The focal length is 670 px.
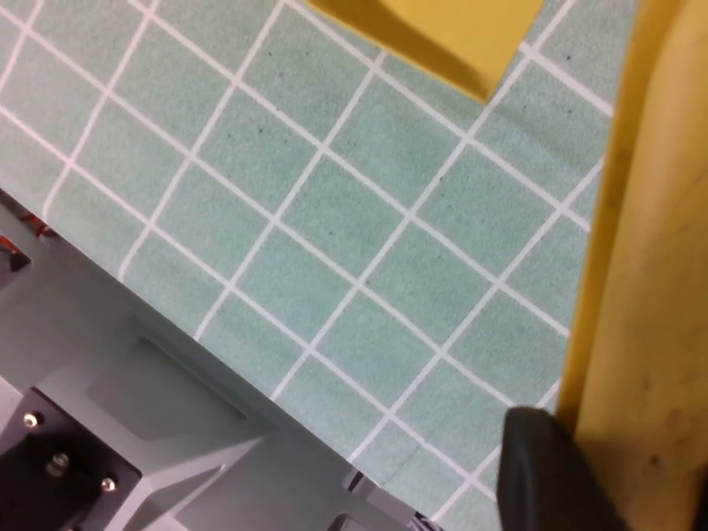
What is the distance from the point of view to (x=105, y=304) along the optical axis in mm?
504

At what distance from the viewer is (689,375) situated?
0.304 ft

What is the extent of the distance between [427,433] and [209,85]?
17.9 centimetres

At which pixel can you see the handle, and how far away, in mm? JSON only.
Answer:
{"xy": [652, 278], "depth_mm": 91}

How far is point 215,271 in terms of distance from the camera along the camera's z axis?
0.306 metres

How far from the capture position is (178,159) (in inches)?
11.71

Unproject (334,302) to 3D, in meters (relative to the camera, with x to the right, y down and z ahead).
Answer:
(-0.008, 0.010, 0.297)

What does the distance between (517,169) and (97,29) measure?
0.615 feet

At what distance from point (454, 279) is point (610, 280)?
0.186 m

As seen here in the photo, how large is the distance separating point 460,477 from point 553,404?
54 mm

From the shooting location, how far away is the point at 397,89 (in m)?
0.269

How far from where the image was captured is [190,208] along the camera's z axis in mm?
301

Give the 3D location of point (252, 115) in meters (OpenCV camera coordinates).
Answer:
(-0.042, -0.070, 0.285)

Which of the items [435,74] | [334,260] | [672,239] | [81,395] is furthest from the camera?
[81,395]

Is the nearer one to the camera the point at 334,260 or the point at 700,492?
the point at 700,492

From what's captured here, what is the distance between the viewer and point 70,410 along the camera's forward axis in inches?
13.09

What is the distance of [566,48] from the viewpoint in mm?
254

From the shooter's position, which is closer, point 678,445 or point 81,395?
point 678,445
